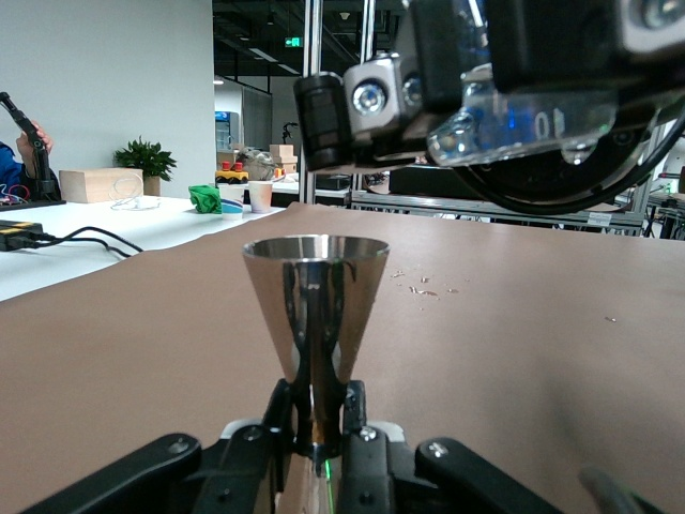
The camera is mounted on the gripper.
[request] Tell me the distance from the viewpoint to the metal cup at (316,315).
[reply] 11.5 centimeters
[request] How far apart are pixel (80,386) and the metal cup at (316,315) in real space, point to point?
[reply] 28.5 centimeters
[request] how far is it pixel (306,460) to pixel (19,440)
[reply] 22.4 centimeters
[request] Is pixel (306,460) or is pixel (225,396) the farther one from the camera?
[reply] pixel (225,396)
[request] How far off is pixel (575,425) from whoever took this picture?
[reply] 29.7 centimeters
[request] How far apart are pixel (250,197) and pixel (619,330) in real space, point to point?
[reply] 97.3 centimeters
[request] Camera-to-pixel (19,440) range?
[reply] 25.3 centimeters
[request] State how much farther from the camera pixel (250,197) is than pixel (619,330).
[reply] 72.7 centimeters
